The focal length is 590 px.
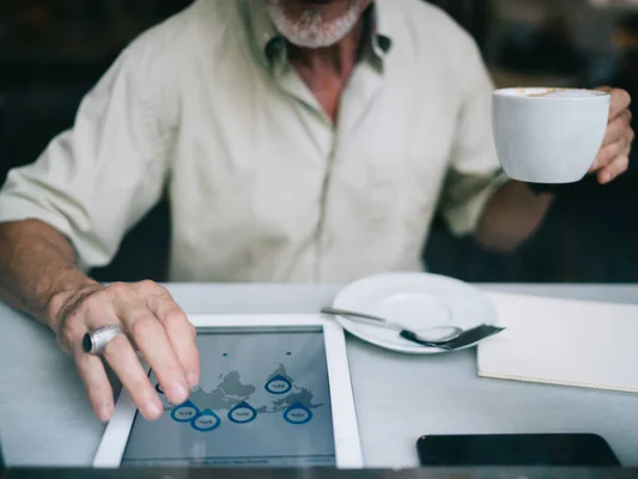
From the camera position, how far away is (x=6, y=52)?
707mm

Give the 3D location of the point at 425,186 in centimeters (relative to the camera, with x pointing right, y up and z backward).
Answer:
(17, 9, -94)

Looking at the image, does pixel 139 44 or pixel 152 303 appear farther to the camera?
pixel 139 44

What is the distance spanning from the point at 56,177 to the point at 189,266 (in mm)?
232

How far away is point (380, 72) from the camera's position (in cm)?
89

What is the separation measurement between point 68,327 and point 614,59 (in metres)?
1.06

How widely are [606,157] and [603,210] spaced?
94 cm

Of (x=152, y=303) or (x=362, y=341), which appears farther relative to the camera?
(x=362, y=341)

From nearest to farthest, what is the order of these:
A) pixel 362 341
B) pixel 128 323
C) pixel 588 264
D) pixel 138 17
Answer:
1. pixel 128 323
2. pixel 362 341
3. pixel 138 17
4. pixel 588 264

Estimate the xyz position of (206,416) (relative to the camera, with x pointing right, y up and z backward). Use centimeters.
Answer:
(-8, -12, -41)

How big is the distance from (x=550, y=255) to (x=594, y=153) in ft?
2.89

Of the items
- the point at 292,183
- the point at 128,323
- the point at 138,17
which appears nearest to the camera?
the point at 128,323

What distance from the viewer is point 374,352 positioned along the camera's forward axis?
54 cm

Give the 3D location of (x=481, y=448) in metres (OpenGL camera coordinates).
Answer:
(0.11, -0.14, -0.39)

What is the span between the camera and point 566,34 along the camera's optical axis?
3.41 ft

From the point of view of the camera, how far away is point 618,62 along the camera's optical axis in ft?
3.66

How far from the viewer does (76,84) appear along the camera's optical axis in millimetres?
687

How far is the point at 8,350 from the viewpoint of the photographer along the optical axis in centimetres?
55

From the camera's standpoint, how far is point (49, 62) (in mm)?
712

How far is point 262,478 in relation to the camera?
29 cm

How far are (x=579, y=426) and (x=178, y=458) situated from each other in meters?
0.30

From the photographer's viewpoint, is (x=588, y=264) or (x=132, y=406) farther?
(x=588, y=264)

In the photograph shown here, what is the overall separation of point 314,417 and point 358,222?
532 millimetres
